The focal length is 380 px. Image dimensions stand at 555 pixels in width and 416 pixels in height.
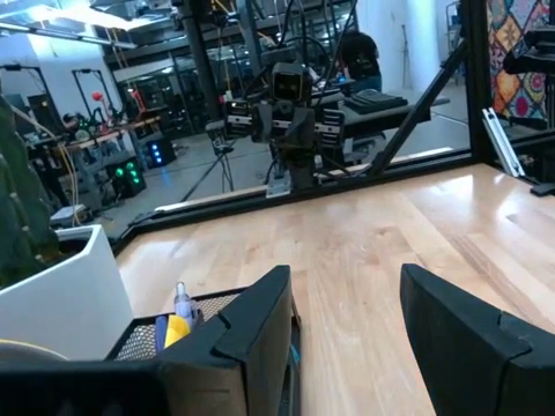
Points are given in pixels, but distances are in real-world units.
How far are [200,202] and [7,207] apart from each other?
1.850 ft

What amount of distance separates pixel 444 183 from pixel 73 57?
5401mm

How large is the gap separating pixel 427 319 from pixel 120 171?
17.081 feet

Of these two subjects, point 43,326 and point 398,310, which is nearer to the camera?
point 43,326

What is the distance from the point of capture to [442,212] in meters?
0.556

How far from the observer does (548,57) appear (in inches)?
25.43

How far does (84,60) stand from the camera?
16.177 ft

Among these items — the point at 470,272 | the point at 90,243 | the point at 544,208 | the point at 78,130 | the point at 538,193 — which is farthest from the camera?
the point at 78,130

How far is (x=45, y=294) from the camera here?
308 mm

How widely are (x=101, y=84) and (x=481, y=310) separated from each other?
5.594m

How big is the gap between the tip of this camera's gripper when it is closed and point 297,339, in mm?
277

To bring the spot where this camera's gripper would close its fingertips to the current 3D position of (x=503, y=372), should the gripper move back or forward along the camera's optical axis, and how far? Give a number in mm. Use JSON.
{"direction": "back", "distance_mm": 53}

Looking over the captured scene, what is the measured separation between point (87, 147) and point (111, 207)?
81.4cm

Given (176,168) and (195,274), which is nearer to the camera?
(195,274)

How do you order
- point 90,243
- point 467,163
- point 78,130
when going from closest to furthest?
point 90,243, point 467,163, point 78,130

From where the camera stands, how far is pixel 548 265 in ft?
1.217

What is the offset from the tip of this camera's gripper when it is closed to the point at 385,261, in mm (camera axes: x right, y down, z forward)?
(117, 48, 354)

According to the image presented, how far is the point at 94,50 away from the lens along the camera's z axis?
4950 millimetres

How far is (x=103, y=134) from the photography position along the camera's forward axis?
4791mm

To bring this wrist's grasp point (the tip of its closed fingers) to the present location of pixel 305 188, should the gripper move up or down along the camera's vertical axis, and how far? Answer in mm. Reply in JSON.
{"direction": "up", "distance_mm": 60}

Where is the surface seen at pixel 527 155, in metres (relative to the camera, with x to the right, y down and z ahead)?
(0.511, -0.108, 0.721)

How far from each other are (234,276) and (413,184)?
15.49 inches

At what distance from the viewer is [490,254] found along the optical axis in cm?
41.6

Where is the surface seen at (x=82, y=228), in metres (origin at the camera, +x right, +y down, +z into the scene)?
(-0.199, 0.021, 0.399)

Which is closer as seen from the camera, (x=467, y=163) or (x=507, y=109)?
(x=467, y=163)

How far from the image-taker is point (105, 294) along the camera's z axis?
35.3 cm

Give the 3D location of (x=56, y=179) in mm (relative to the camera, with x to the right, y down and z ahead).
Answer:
(-2635, -338, 4682)
